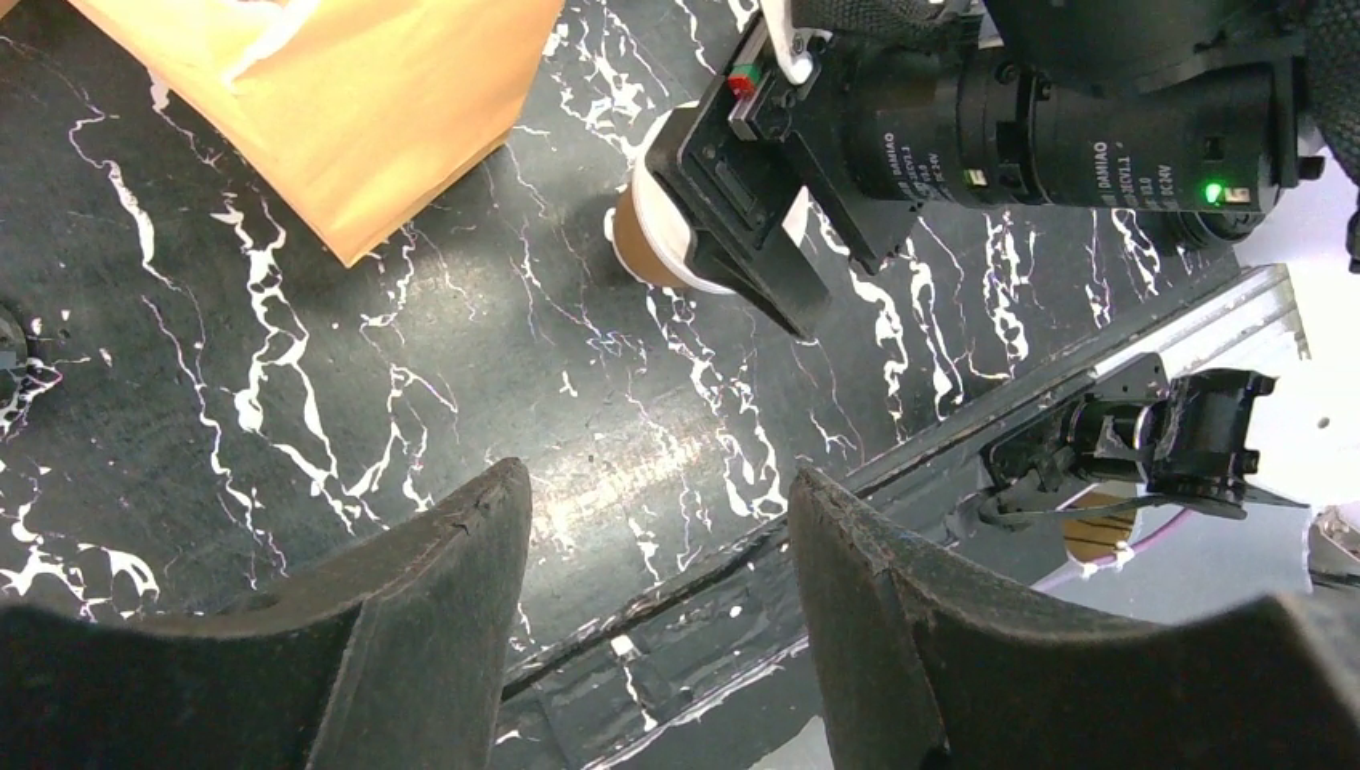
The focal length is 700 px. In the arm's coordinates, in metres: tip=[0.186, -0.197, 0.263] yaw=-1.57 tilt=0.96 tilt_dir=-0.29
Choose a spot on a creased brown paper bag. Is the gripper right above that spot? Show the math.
Creased brown paper bag: pixel (361, 92)
Where the gripper would land: (493, 433)
Offset right in the picture ~ -0.062 m
Offset up in the picture ~ 0.100 m
Picture right, in the arm's axes = (cos(yaw), sin(yaw)) = (cos(-1.57), sin(-1.57)) = (0.001, -1.000)
Picture up, in the arm's axes = (-sin(yaw), cos(yaw)) = (1.000, 0.001)
Move = offset right * picture right + offset up * picture up = -0.062 * (0.001, -1.000) + 0.100 * (1.000, 0.001) = (0.100, 0.062) m
Target = tip + move = (0.186, -0.197) + (0.100, 0.062) = (0.286, -0.135) m
Distance to move = sqrt(0.100**2 + 0.062**2) = 0.118 m
Lined up (within 0.02 m)? 0.118 >= 0.02, so no
